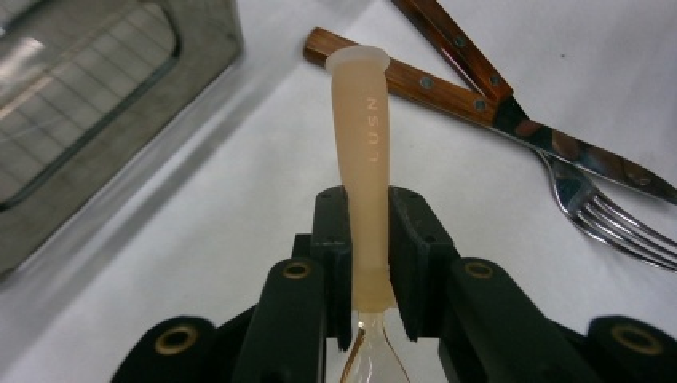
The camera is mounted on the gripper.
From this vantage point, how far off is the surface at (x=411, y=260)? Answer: It's 7 cm away.
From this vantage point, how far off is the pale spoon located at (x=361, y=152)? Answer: It's 9 cm away.
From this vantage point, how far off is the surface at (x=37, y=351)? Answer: It's 13 cm away.
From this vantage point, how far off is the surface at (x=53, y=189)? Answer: It's 12 cm away.
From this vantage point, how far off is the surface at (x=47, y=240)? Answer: It's 14 cm away.
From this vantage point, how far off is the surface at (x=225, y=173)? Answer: It's 15 cm away.
